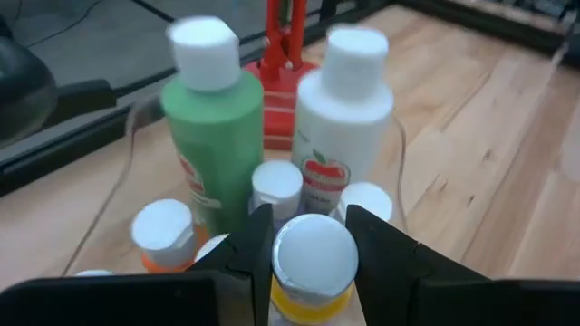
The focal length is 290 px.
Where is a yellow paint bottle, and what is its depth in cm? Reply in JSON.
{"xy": [312, 271], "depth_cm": 8.9}
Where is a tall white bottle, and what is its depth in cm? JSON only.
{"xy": [344, 127], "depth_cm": 13.7}
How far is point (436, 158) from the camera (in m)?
0.32
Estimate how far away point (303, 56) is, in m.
0.45
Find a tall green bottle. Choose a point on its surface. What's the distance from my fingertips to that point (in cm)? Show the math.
Where the fingertips would meet: at (319, 217), depth ≈ 11.0 cm
Tall green bottle: at (213, 136), depth ≈ 13.7 cm
Forward = object depth - fingertip depth = 13.7 - 11.0 = 2.7 cm
Right of the fingertips ≈ -4.7 cm
Down from the fingertips ≈ -3.3 cm
Distance = √(forward² + right² + down²) = √(2.7² + (-4.7)² + (-3.3)²) = 6.3 cm
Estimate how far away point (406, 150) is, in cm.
32.6
